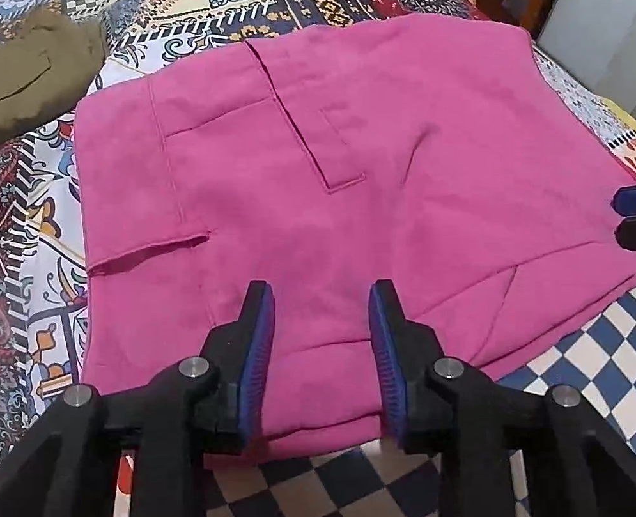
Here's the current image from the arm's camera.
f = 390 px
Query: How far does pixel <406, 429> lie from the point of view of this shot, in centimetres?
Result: 7.2 centimetres
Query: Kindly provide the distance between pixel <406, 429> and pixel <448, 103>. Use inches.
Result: 7.1 inches
